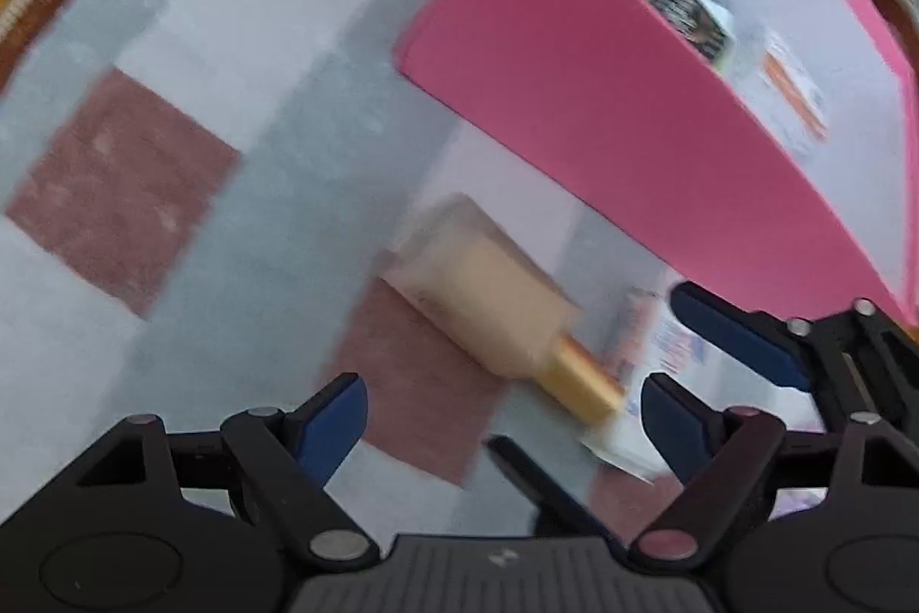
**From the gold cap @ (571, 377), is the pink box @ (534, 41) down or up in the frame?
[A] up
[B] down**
A

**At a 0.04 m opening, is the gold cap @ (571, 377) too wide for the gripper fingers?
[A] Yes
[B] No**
B

